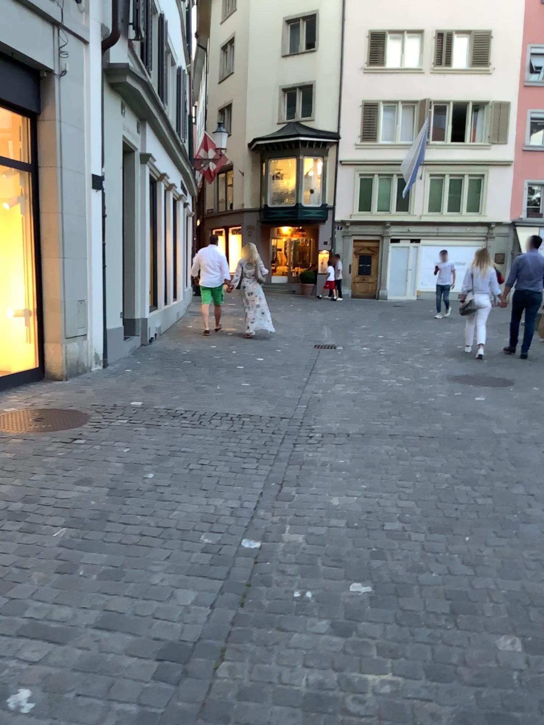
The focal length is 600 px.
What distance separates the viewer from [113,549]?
2.76 metres

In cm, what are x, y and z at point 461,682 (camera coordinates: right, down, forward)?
(61, 105, 192)

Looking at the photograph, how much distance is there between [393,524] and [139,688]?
63.3 inches

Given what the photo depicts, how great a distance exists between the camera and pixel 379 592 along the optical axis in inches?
96.3

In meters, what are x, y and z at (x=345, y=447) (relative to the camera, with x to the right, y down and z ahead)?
(0.54, 0.67, 4.35)

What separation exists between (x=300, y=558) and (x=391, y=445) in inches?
72.5

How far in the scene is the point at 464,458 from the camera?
412 cm

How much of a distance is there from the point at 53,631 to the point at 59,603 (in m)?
0.18

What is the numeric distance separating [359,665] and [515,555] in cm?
112

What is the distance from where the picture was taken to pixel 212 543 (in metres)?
2.88

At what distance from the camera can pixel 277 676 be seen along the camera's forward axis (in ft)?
6.40

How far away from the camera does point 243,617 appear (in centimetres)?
229

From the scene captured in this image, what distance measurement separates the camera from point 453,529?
3.02 metres

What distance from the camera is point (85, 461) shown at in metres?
3.91

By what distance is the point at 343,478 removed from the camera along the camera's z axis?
12.3ft

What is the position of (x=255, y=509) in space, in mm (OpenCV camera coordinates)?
(-87, 853, 3291)

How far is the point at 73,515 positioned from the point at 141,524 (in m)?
0.37
